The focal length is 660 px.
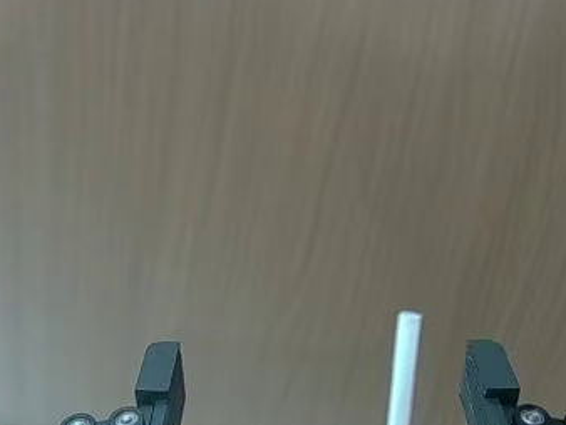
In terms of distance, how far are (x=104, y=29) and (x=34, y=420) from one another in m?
0.243

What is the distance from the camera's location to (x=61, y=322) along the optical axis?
0.378 metres

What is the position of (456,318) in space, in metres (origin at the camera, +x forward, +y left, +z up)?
(0.334, -0.089, -0.055)

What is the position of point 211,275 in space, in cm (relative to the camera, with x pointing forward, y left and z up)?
(35.2, 3.8, -3.4)

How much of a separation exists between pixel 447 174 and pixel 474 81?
0.144 ft

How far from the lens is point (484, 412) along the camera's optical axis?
0.157 metres

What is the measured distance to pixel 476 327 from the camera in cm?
33.3

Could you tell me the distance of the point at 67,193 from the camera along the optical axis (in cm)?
35.4

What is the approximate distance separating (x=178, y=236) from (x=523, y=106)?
0.181 m

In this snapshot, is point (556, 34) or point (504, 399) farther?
point (556, 34)

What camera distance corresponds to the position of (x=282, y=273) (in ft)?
1.131

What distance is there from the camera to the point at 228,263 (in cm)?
34.8

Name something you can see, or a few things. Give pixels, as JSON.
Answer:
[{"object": "straw", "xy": [404, 402]}]

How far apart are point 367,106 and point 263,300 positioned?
115 mm

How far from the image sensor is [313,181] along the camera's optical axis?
328 millimetres

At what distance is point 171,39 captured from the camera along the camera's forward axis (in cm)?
32.0

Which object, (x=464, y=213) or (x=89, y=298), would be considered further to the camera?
(x=89, y=298)

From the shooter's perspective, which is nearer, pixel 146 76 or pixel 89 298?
pixel 146 76
